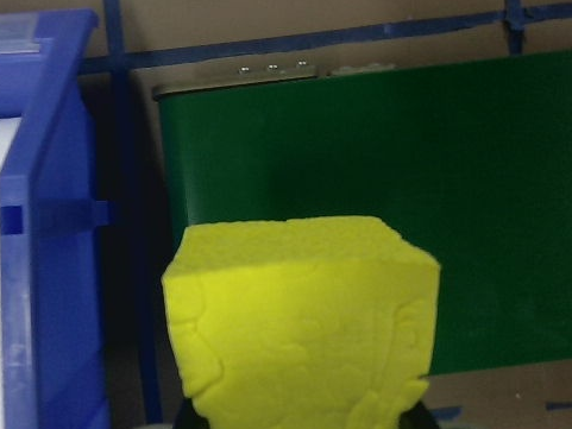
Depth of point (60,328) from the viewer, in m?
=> 0.228 meters.
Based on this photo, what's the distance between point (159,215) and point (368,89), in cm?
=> 14.6 centimeters.
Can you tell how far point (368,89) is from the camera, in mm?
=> 266 millimeters.
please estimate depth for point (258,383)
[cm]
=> 12.3 centimeters.
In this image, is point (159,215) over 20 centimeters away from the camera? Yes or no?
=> Yes.
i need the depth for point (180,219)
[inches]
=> 10.5 inches.
